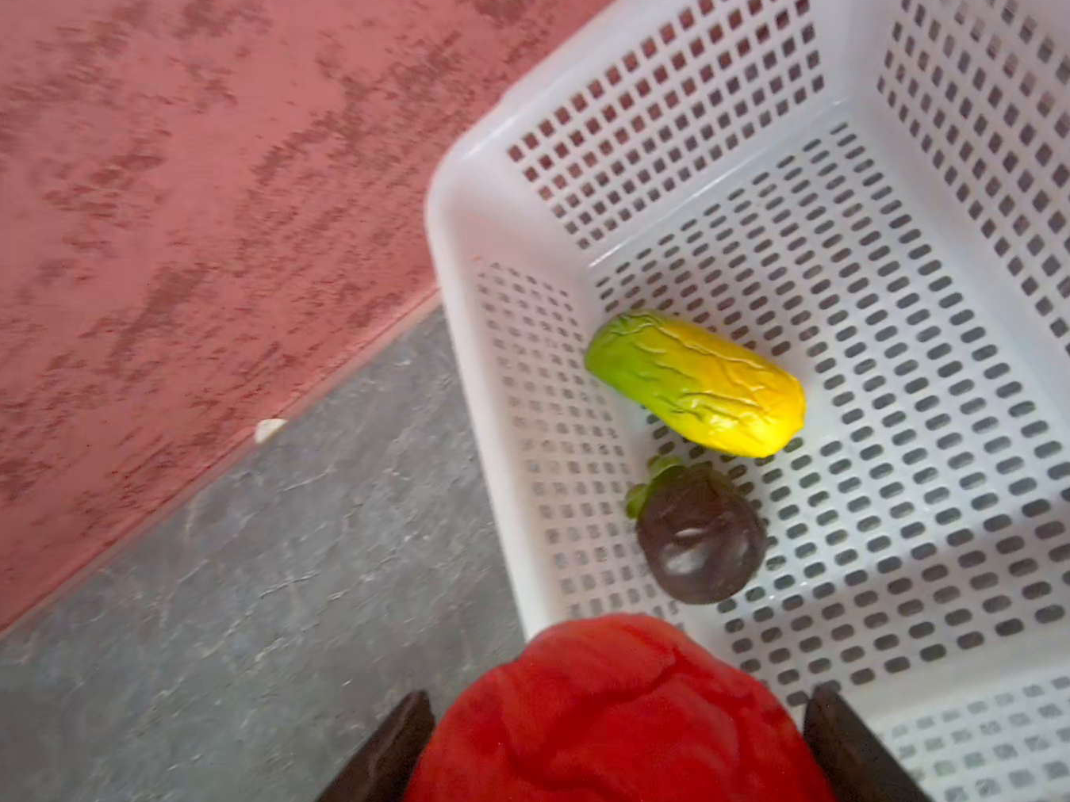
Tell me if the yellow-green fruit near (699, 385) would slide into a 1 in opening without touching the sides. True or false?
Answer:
False
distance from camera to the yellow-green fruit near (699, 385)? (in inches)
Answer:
10.1 in
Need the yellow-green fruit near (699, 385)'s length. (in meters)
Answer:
0.115 m
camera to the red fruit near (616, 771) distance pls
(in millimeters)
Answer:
68 mm
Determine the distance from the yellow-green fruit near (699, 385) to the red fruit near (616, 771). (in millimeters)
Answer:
201 mm
